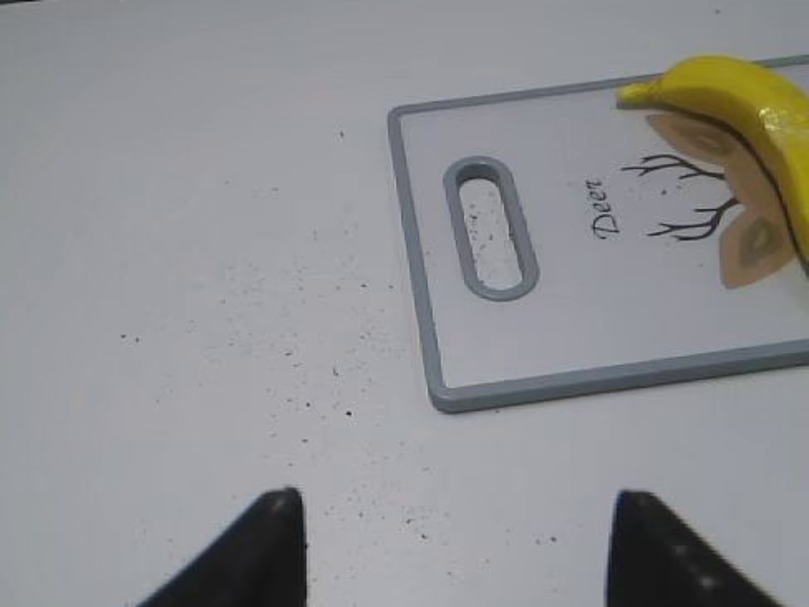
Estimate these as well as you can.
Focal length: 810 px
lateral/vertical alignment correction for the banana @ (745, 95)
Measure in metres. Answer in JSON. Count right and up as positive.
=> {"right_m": 0.163, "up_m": 0.039}
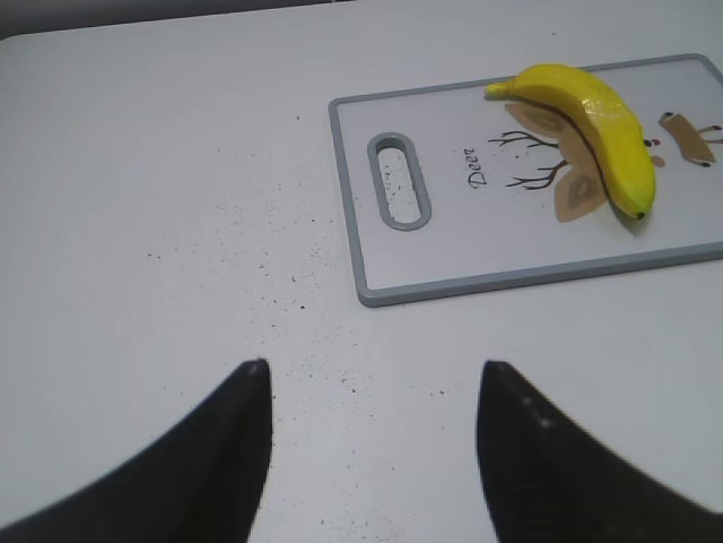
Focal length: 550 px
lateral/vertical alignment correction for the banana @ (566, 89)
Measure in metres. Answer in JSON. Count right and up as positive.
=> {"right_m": 0.160, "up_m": 0.040}
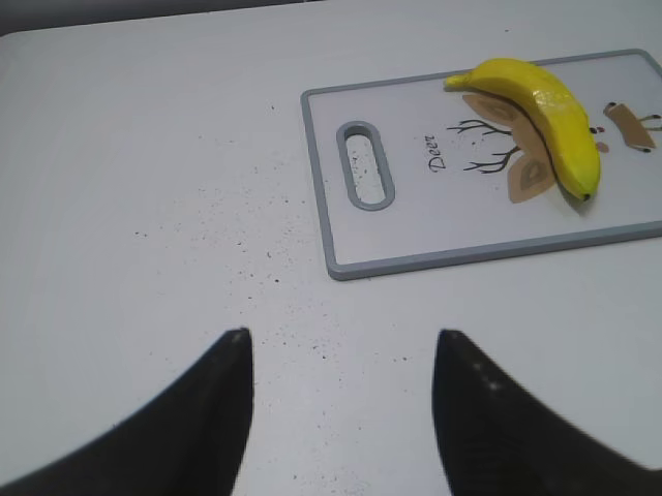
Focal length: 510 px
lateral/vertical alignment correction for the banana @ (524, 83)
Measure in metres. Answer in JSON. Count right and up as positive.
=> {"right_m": 0.164, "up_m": 0.039}
